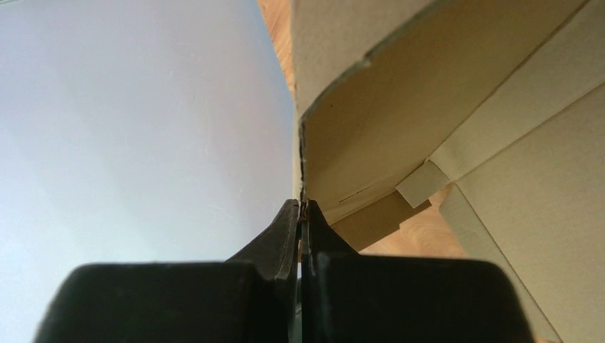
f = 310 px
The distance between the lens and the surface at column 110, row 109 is 60.7 cm.
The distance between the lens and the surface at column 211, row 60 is 63.9 cm.
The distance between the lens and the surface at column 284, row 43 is 54.3 cm.
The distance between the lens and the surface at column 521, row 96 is 17.7 cm.
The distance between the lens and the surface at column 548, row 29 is 14.5 cm.
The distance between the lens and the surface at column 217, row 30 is 63.4 cm.
